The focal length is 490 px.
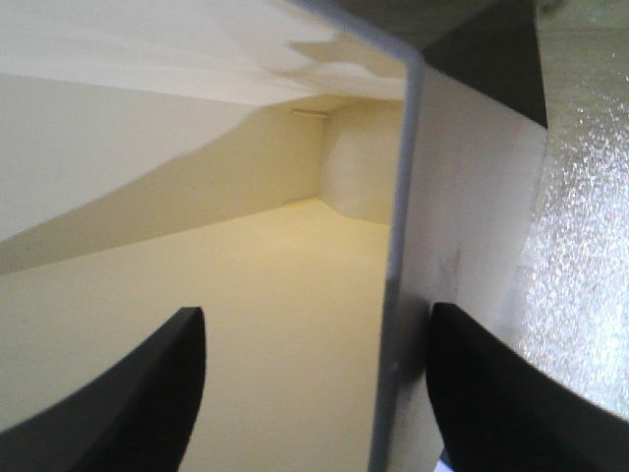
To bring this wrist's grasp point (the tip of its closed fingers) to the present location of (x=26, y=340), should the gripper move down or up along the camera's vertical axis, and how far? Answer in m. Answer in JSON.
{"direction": "down", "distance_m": 0.040}

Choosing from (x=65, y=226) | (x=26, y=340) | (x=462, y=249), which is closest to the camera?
(x=462, y=249)

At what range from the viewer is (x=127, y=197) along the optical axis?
393 mm

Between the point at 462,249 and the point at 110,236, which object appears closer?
the point at 462,249

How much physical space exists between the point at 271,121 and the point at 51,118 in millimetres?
221

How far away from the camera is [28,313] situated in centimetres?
30.7

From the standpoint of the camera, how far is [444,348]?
4.19 inches

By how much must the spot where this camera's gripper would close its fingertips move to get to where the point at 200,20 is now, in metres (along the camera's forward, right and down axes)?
(0.016, -0.032, -0.085)

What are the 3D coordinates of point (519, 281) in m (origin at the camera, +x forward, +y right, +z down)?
(0.632, 0.264, 0.081)

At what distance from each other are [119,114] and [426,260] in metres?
0.325

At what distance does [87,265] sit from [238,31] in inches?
13.52

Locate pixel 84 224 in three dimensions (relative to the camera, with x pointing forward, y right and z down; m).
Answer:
(0.396, -0.186, 0.005)

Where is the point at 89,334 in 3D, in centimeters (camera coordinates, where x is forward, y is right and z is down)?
(34.2, -15.7, 8.1)

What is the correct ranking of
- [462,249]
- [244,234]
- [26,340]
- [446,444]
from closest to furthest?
[446,444], [462,249], [26,340], [244,234]

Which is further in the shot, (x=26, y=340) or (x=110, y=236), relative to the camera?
(x=110, y=236)

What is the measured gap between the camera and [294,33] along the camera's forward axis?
5.05 inches

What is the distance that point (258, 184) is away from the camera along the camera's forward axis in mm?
523

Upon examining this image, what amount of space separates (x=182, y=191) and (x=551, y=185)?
441 mm

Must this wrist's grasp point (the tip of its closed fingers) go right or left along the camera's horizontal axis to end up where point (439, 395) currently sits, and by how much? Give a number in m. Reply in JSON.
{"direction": "right", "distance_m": 0.028}

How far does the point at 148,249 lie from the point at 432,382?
385mm

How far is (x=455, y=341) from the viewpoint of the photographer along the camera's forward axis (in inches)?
3.97

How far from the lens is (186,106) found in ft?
1.353

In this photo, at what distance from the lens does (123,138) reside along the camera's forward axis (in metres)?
0.380

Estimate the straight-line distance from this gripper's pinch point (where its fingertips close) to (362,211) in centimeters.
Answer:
47.2

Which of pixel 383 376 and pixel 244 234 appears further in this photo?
pixel 244 234

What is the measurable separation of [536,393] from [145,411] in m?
0.064

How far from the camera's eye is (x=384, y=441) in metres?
0.105
